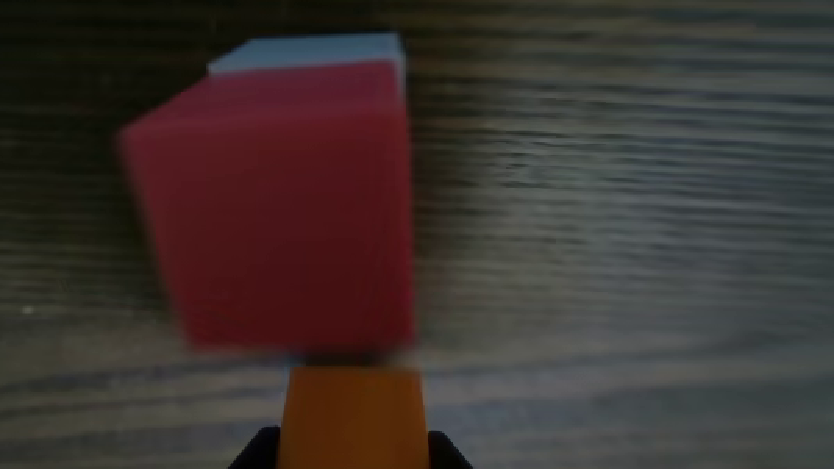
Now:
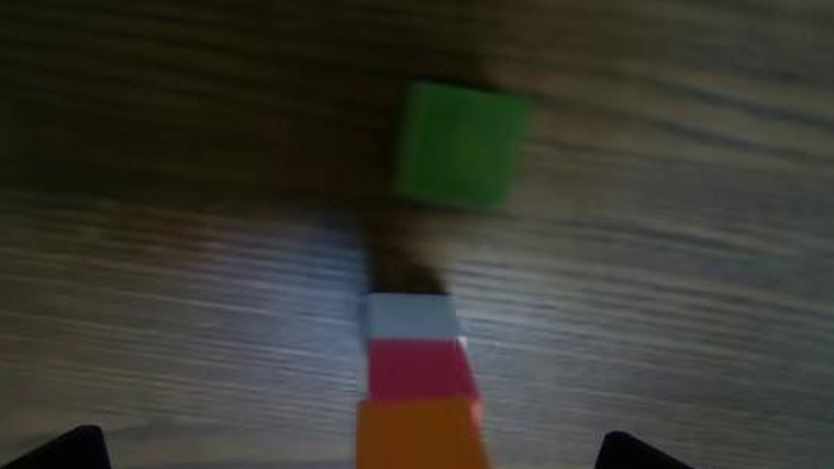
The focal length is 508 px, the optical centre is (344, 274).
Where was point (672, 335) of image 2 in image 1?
[827, 67]
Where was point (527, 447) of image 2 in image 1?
[556, 309]
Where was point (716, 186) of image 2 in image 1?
out of view
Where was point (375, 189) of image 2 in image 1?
out of view
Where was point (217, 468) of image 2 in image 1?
[96, 379]
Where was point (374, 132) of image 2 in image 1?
out of view
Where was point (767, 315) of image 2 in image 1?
out of view
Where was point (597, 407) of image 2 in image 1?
[674, 228]
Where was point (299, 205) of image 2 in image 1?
out of view
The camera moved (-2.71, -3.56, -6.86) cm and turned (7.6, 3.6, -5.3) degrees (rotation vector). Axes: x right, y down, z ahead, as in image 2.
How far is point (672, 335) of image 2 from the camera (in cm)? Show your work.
In image 1: (827, 67)
Lens distortion: small
Corrected for the turn = (827, 67) rotated by (-7.6, -3.6, 5.3) degrees = (766, 190)
Disparity in y = 190 − 335 = -145 px
Pixels from centre = 190 − 274 = -84 px
Depth = (focal length × move down − pixels from centre × move ahead) ÷ disparity = (508 × (-3.56) − (-84) × (-6.86)) ÷ (-145) = (-1808.48 − 576.24) ÷ (-145) = -2384.72 ÷ (-145) = 16.4 cm
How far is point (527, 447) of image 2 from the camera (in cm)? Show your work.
In image 1: (556, 309)
Lens distortion: small
Corrected for the turn = (556, 309) rotated by (-7.6, -3.6, 5.3) degrees = (516, 394)
Disparity in y = 394 − 447 = -53 px
Pixels from centre = 394 − 274 = 120 px
Depth = (focal length × move down − pixels from centre × move ahead) ÷ disparity = (508 × (-3.56) − 120 × (-6.86)) ÷ (-53) = (-1808.48 − (-823.2)) ÷ (-53) = -985.28 ÷ (-53) = 18.6 cm
